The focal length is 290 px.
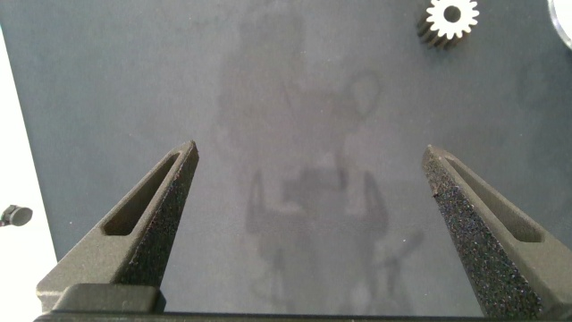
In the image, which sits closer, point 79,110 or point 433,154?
point 433,154

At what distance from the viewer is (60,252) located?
0.986 feet

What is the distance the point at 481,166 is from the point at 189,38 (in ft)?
1.006

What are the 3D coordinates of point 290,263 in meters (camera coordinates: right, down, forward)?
(0.004, 0.100, 0.281)

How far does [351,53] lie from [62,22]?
30.3 cm

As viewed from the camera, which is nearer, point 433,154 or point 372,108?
point 433,154

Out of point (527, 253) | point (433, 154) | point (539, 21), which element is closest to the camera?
point (527, 253)

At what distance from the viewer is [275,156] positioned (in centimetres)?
28.3

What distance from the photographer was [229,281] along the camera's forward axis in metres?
0.286

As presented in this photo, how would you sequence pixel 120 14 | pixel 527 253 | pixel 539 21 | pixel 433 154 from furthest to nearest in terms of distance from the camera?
pixel 120 14
pixel 539 21
pixel 433 154
pixel 527 253

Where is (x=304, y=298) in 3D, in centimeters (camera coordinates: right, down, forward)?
(1.8, 13.3, 27.9)

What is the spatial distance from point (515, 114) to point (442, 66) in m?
0.079

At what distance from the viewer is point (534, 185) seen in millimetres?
261

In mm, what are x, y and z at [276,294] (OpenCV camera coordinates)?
(-9, 131, 282)

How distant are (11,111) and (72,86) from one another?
7.4cm

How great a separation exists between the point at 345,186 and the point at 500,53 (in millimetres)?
188

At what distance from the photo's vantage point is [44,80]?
0.999 ft

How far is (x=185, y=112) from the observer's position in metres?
0.291

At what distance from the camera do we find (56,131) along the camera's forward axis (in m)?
0.302

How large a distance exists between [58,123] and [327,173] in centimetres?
28.5

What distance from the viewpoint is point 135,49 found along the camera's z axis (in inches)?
11.65

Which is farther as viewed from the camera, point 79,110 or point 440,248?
point 79,110

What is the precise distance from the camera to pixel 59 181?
0.302 meters
